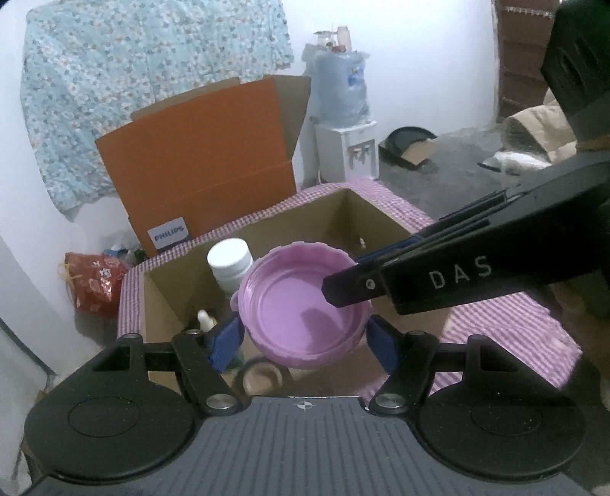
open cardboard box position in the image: 381,229
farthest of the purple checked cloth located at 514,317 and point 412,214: point 412,214
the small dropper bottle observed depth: 26.9 centimeters
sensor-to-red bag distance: 78.2 centimeters
